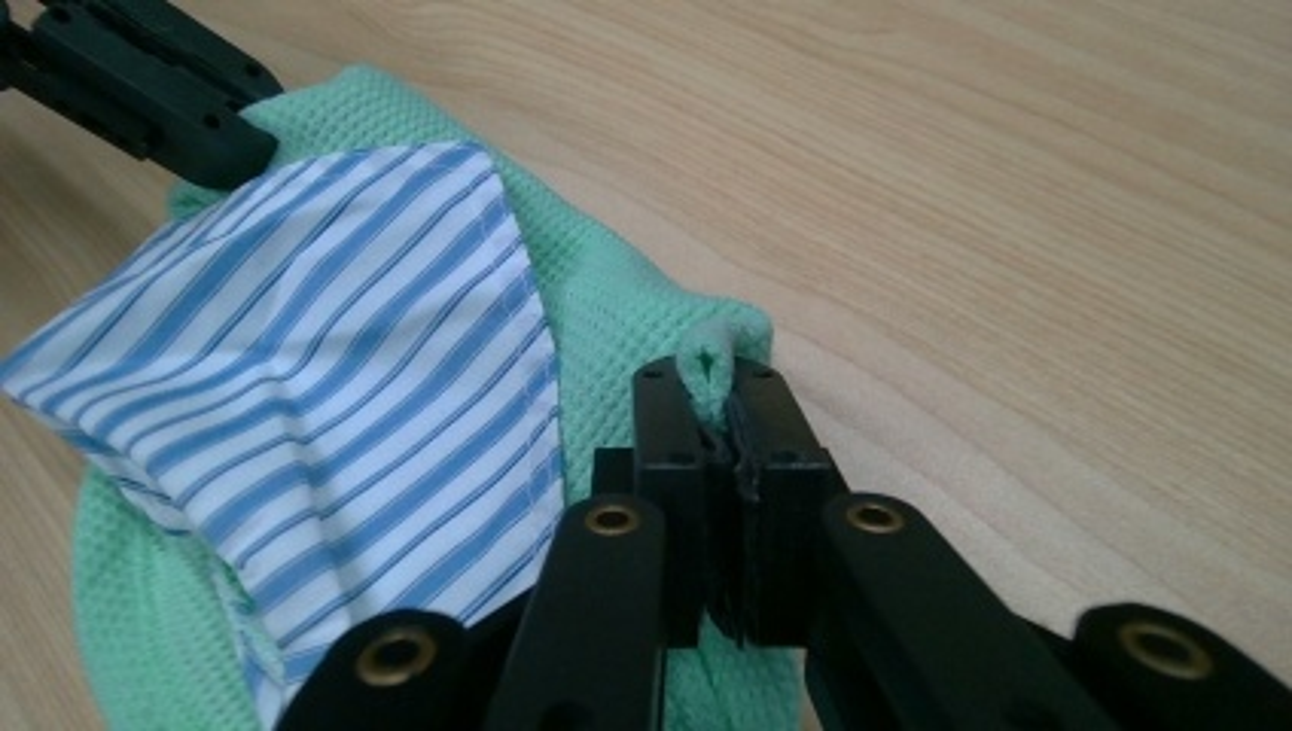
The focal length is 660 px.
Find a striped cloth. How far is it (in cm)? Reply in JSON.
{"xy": [294, 376], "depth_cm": 12.8}
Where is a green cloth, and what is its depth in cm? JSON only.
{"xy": [159, 598], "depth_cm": 11.9}
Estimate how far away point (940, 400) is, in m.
0.149
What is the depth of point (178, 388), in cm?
11.9
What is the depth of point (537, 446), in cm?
11.2
